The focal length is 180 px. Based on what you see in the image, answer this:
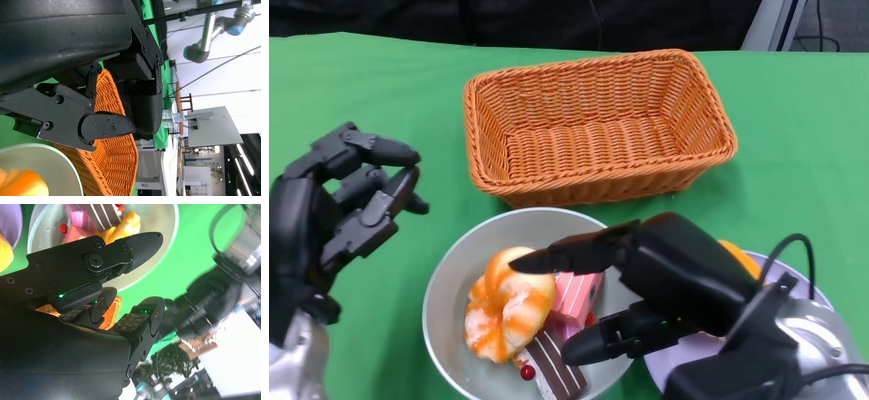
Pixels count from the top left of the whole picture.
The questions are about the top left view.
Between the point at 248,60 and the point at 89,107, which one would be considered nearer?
the point at 89,107

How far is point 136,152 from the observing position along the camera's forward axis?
51.7 cm

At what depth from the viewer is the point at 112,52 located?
78 mm

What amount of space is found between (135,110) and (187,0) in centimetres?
141.3

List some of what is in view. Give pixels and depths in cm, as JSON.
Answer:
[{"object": "basket", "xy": [115, 165], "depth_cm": 50.0}]

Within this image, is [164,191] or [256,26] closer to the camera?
[164,191]

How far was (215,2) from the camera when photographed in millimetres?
1200

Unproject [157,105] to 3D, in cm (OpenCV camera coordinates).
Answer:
(2.1, 0.6, 13.9)

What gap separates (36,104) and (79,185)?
234mm

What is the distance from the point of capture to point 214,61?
1873mm

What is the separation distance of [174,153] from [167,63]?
771 millimetres

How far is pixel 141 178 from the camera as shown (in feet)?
4.311

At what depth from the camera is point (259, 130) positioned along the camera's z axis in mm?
2200

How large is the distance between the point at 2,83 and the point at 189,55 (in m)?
1.549

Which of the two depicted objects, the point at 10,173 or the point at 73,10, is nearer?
the point at 73,10

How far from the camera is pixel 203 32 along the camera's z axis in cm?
131.3

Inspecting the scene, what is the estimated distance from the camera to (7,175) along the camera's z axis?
184mm

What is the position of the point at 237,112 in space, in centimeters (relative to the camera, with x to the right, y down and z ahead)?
(127.5, 17.6, 213.2)
